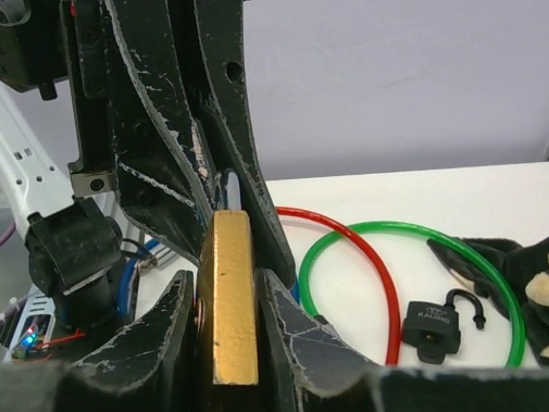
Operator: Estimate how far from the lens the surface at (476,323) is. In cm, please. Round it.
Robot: around 53 centimeters
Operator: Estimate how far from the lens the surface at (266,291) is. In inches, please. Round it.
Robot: around 5 inches
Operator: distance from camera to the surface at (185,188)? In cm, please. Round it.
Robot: around 18 centimeters
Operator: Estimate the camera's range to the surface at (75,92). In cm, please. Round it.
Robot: around 18 centimeters
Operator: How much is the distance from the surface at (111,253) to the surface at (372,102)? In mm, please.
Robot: around 498 millimeters
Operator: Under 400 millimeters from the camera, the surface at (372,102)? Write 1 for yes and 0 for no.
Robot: 0
